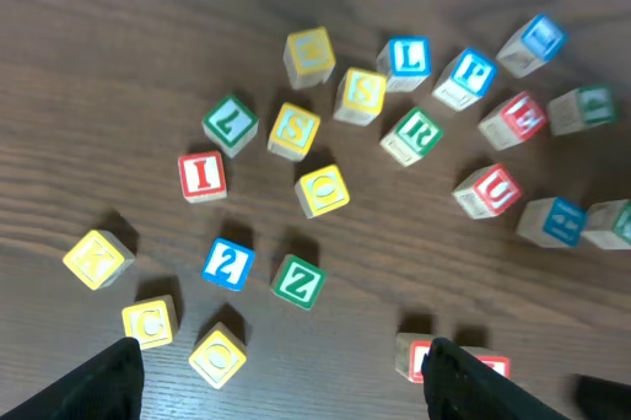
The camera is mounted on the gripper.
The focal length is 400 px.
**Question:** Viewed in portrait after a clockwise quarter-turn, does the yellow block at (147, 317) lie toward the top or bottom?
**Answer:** top

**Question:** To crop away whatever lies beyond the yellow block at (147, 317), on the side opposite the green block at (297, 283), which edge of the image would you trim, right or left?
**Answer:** left

